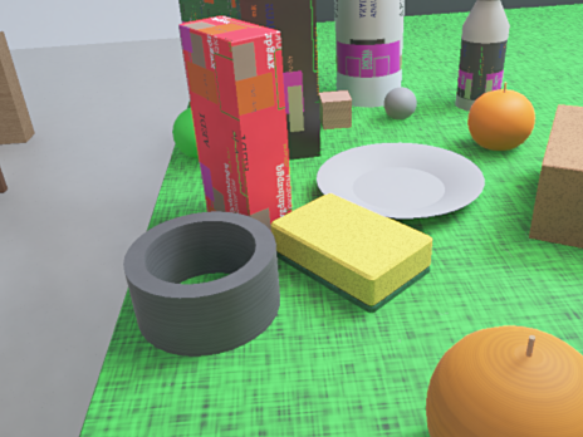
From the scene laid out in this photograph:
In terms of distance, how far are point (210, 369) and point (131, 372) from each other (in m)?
0.050

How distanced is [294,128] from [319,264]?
0.223 metres

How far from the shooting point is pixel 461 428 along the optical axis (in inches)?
9.43

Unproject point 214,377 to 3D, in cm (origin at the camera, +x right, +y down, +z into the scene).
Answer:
(-4.8, 9.7, 34.7)

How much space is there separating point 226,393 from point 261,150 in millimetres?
180

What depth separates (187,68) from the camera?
1.465 feet

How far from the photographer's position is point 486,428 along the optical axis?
0.760 ft

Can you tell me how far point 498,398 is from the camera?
9.19 inches

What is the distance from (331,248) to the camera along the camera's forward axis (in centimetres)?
40.3

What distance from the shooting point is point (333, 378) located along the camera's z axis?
34.0 centimetres

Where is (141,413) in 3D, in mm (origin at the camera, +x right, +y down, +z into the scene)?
(-87, 112, 326)

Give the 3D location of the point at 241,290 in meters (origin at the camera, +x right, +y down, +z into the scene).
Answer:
(-0.031, 0.045, 0.348)

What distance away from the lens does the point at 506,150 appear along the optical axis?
0.585 metres

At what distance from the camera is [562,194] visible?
42.3 cm

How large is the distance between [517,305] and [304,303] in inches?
5.76

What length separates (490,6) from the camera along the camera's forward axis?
0.644 m
